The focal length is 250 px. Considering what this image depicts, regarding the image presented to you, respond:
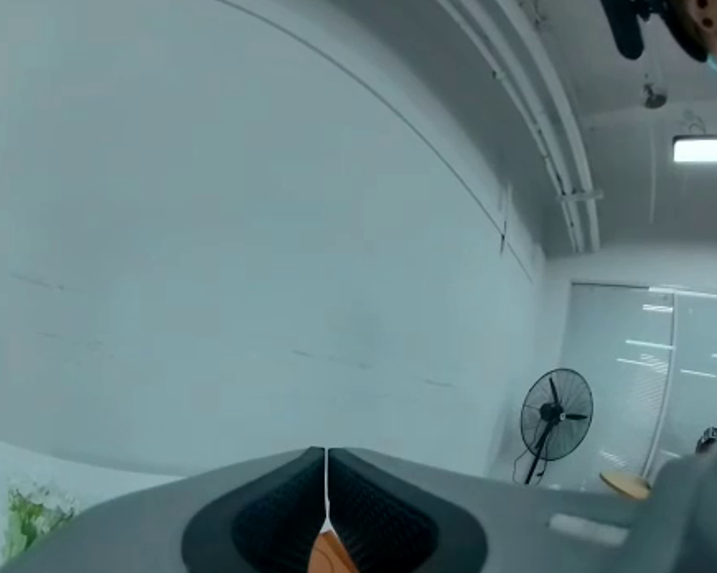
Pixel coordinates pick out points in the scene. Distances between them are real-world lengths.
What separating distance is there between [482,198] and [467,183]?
19.1 cm

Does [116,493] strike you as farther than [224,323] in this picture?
No

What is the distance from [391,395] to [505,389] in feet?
4.752

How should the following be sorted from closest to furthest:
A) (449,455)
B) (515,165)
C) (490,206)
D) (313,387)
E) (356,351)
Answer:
(313,387) < (356,351) < (449,455) < (490,206) < (515,165)

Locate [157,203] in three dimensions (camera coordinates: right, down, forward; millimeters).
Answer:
(-499, -234, 514)

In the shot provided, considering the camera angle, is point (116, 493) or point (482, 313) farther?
point (482, 313)

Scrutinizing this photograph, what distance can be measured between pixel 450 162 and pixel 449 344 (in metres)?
0.984

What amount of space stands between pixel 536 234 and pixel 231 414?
2941 mm

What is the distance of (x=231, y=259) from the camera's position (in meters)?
0.630

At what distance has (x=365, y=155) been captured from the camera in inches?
36.74

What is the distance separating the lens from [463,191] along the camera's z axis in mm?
1380

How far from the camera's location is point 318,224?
80.1 cm

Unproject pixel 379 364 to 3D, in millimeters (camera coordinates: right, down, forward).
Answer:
(88, 304, 943)

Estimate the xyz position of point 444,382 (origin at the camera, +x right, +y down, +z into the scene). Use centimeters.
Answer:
(46.5, 49.7, 123.3)

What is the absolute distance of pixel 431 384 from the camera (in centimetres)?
115.6

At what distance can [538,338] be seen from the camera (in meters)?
2.298

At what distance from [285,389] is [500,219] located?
1.784 m

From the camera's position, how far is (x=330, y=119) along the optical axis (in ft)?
2.766

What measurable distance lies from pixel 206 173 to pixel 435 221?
3.202 ft

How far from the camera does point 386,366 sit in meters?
0.967

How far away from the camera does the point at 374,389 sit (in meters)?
0.926

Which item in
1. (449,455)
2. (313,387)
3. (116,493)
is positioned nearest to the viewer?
(116,493)
